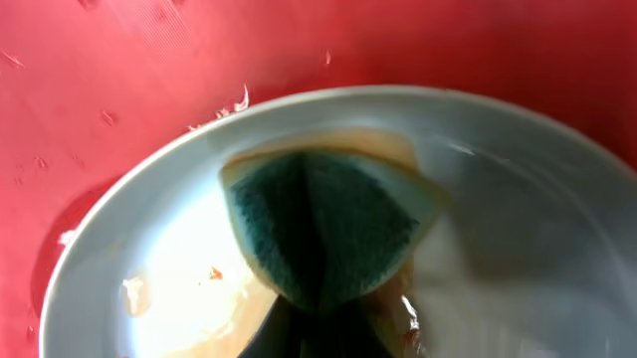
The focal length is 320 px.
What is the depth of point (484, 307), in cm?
10.0
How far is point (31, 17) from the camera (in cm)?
8.0
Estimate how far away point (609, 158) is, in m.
0.08
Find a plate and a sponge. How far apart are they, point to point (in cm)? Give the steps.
Plate: at (523, 292), depth ≈ 9.8 cm
Sponge: at (332, 209), depth ≈ 8.0 cm
Gap in the image plane ≈ 6.5 cm
Depth gap = 9.8 - 8.0 = 1.8 cm
Distance = √(gap in the image plane² + depth gap²) = √(6.5² + 1.8²) = 6.7 cm
